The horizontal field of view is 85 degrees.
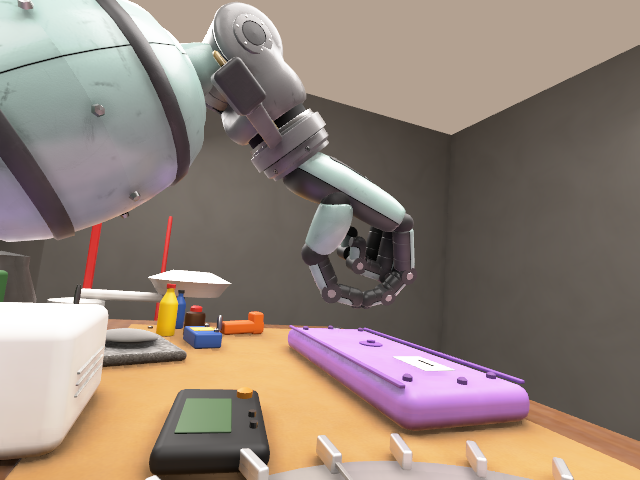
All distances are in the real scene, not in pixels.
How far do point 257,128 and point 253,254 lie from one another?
2.985 m

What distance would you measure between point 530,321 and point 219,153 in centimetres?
300.4

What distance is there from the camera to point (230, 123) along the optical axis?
26.6 centimetres

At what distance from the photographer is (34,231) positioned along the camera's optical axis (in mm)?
174

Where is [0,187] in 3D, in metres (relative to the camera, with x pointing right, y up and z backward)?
(-0.134, 0.022, -0.148)

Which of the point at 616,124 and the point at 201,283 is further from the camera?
the point at 616,124

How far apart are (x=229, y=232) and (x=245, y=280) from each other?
445mm

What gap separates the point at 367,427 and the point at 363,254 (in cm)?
47.2

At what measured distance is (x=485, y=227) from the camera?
3477 millimetres

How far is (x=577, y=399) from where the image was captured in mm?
2522

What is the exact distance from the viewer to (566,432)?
70.6 cm

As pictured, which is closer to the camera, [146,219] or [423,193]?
[146,219]

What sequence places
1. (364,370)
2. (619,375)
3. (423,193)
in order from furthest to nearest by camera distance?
(423,193) > (619,375) > (364,370)

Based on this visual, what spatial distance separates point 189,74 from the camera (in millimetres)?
198

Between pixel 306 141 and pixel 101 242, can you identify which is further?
pixel 101 242

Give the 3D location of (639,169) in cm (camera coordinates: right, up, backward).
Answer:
(212.3, 46.8, -234.1)

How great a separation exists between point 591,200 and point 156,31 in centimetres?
319.3

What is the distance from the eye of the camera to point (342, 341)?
3.518 ft

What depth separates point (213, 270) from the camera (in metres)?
3.015

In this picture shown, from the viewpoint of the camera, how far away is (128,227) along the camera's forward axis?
110.13 inches

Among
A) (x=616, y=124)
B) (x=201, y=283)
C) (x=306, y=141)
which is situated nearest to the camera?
(x=306, y=141)

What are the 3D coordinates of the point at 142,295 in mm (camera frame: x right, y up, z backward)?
(-930, -291, -1846)

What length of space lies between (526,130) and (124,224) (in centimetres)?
353.9
